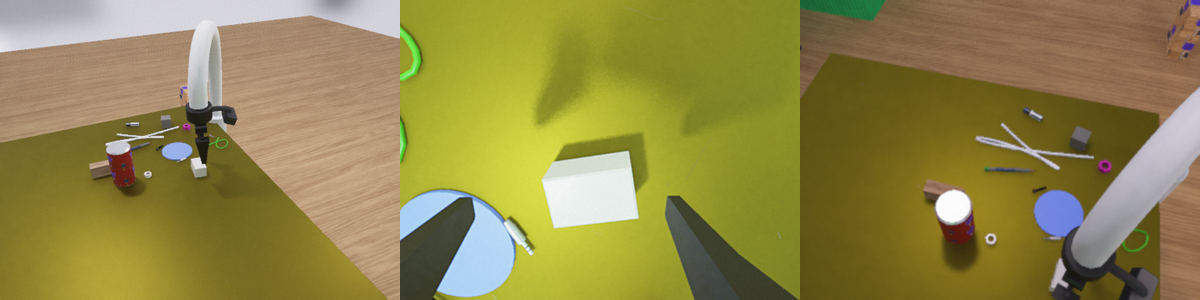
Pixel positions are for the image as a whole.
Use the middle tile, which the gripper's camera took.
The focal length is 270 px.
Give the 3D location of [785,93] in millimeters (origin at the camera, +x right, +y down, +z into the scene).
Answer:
(121, -37, 175)

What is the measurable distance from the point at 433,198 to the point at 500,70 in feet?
0.381

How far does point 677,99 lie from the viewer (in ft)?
0.590

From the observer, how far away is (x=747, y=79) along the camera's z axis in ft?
0.570

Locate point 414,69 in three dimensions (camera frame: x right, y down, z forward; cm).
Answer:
(-12.5, -5.4, 17.9)

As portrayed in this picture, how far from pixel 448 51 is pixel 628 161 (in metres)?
0.140

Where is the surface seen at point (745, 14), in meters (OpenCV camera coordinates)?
(0.088, -0.082, 0.162)

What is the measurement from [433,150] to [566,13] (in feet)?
0.455

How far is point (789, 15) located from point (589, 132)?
0.142 metres

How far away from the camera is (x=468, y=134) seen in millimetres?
195

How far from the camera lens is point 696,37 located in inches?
6.60

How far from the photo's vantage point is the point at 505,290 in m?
0.239

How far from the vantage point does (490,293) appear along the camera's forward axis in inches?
9.47

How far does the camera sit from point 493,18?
0.558 ft

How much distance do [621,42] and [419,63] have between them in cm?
13.6

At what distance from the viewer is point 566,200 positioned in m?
0.169

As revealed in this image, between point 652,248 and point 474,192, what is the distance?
0.485 feet

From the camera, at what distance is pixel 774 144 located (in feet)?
0.610
